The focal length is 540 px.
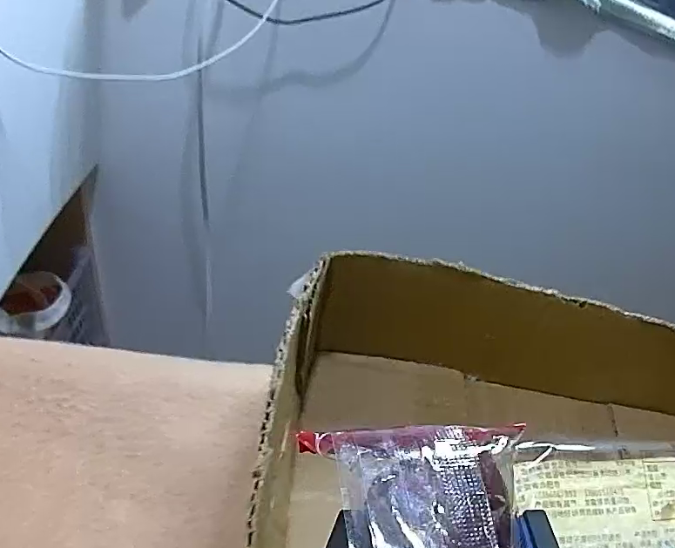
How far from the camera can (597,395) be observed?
257mm

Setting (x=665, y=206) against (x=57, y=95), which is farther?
(x=665, y=206)

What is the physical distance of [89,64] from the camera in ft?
1.733

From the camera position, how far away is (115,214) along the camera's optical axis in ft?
2.220

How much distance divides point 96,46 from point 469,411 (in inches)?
21.88

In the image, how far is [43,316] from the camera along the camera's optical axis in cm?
59.0

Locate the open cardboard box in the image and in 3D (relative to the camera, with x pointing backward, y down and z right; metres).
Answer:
(541, 323), at (-0.237, 0.022, 0.095)

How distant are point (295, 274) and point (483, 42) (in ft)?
1.247

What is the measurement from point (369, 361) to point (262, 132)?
41.9 cm

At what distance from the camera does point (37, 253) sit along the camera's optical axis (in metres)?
0.658

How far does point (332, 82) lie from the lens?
1.843 feet

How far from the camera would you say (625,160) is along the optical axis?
575mm

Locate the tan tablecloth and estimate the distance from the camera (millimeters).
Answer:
[18,506], 178 millimeters

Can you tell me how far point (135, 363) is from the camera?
0.796 feet

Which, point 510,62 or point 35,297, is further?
point 35,297

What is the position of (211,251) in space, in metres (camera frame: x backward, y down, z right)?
(-0.707, -0.034, -0.169)

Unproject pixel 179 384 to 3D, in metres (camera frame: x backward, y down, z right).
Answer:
(-0.237, 0.048, -0.074)

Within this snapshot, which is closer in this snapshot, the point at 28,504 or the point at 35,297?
the point at 28,504

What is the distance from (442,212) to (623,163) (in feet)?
0.765
